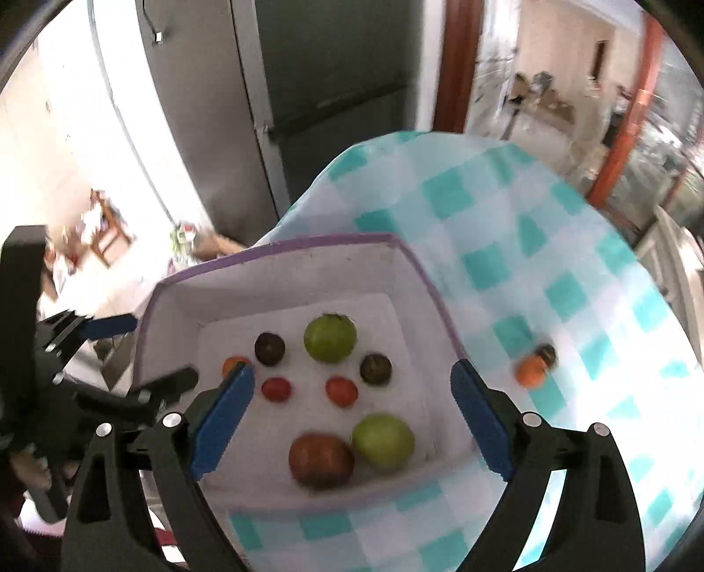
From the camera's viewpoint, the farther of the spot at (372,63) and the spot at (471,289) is the spot at (372,63).
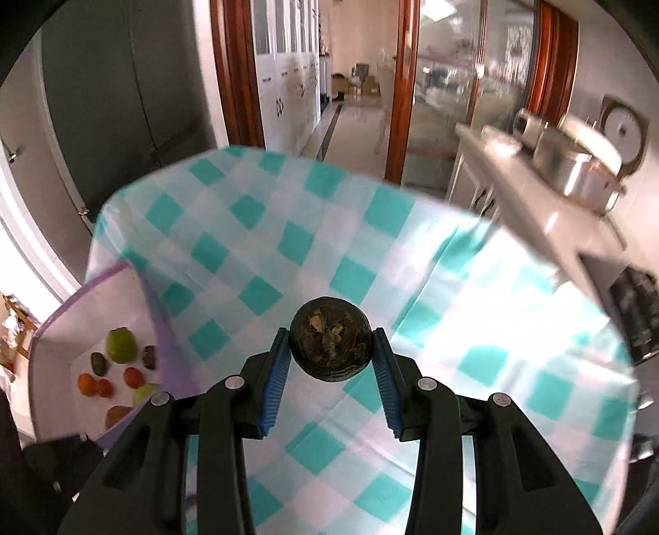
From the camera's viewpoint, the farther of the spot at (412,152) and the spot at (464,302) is the spot at (412,152).
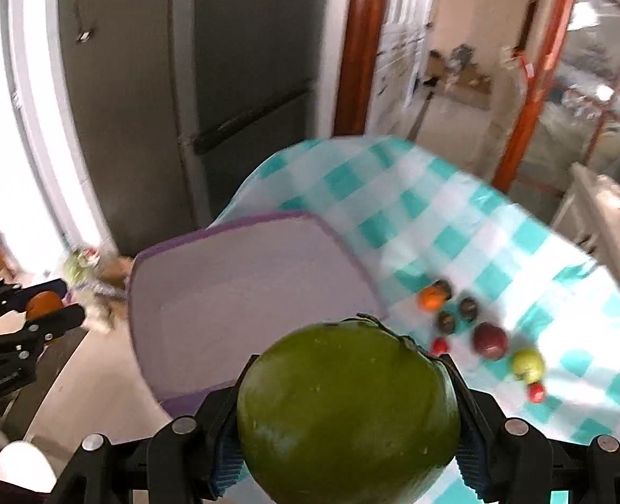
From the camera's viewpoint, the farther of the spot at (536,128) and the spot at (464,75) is the spot at (464,75).
